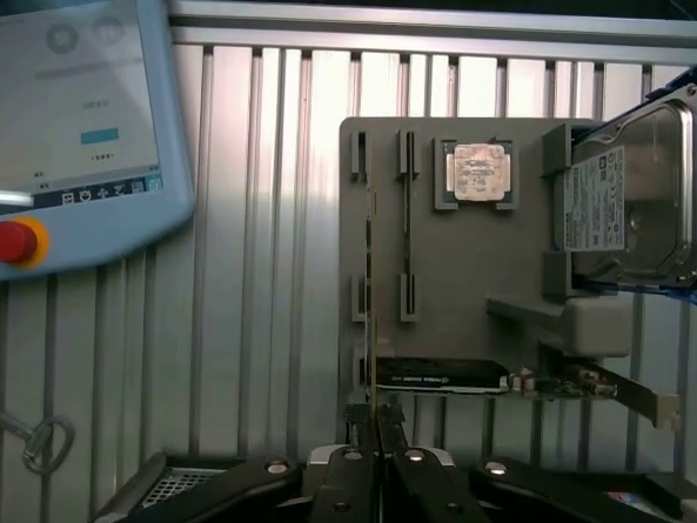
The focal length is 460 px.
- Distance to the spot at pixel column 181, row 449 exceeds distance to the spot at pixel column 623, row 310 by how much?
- approx. 13.6 cm
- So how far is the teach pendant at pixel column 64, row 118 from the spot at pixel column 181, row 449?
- approx. 27.1 cm
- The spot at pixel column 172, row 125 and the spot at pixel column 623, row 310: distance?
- approx. 31.4 cm
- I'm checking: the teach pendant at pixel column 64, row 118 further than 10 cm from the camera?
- yes
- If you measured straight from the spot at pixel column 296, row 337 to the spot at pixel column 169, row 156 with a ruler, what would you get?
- approx. 16.8 cm
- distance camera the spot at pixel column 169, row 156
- approx. 33.7 cm
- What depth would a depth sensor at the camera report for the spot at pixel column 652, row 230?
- approx. 24.9 cm
